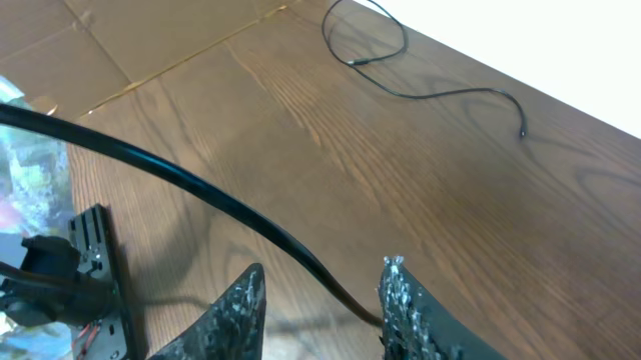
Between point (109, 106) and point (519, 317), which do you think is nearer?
point (519, 317)

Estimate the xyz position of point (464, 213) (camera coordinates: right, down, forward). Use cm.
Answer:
(20.3, 4.9, 44.7)

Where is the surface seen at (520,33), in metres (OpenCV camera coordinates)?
(0.328, -0.234, 0.519)

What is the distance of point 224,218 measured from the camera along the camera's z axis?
1.743 ft

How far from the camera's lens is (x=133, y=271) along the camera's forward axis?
510mm

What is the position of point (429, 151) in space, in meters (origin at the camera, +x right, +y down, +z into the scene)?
(0.179, -0.043, 0.521)

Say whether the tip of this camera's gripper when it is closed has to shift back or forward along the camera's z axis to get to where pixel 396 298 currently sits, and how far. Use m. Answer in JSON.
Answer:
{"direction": "back", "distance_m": 0.020}

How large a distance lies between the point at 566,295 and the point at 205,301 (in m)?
0.450

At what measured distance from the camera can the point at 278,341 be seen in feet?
1.323

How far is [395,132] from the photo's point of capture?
0.560 meters

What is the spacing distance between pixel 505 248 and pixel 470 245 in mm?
41

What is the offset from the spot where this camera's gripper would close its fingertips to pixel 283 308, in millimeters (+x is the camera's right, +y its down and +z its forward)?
(-44, 137, 331)

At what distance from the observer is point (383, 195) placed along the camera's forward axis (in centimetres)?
49.2

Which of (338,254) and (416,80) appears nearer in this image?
(338,254)

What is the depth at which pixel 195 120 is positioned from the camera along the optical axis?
0.699m

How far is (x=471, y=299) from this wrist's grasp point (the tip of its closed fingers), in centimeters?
35.8

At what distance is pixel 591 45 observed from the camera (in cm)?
44.4

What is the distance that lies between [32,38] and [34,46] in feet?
0.055

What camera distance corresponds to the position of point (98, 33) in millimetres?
726

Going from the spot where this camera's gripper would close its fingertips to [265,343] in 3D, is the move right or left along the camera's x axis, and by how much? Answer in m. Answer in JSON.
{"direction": "left", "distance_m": 0.064}

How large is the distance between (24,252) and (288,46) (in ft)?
2.119

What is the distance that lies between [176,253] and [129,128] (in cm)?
38.5

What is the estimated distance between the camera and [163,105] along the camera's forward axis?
0.759m

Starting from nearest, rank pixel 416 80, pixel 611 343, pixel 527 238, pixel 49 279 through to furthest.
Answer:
pixel 611 343 < pixel 49 279 < pixel 527 238 < pixel 416 80

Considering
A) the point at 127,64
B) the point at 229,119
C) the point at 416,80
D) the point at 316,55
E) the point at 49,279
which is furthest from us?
the point at 127,64

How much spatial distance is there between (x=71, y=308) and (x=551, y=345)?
0.558 meters

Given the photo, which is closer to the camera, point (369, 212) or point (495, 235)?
point (495, 235)
